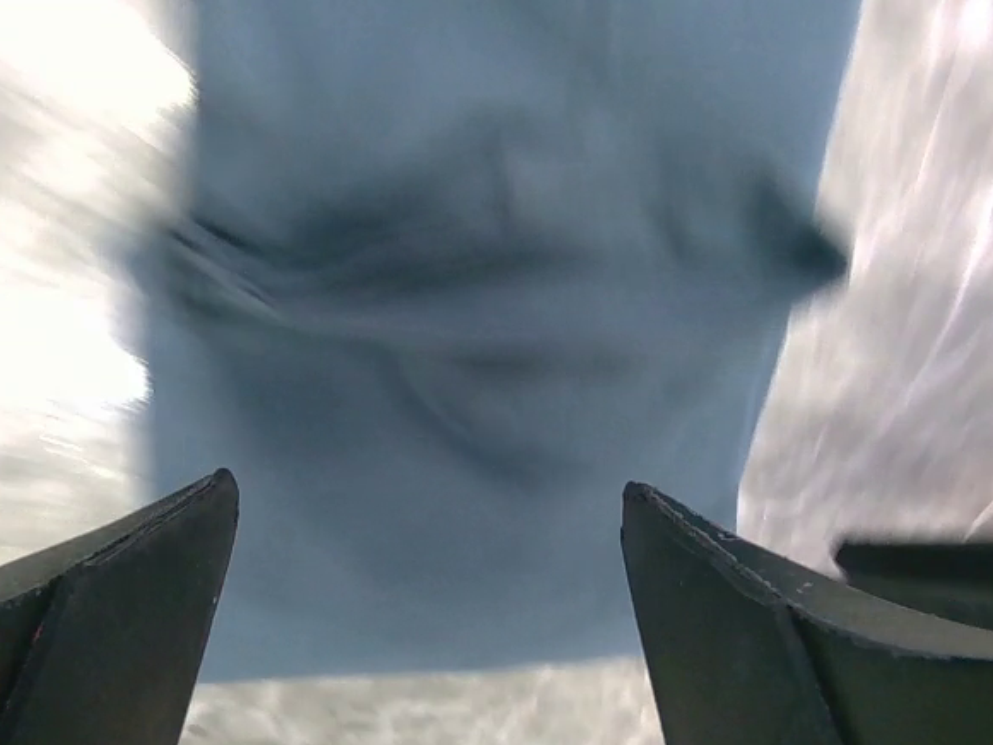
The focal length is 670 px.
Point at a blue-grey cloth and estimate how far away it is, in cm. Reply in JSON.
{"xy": [487, 263], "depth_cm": 23.5}
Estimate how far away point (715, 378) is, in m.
0.279
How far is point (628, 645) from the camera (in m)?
0.317
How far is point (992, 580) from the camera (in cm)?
22.5
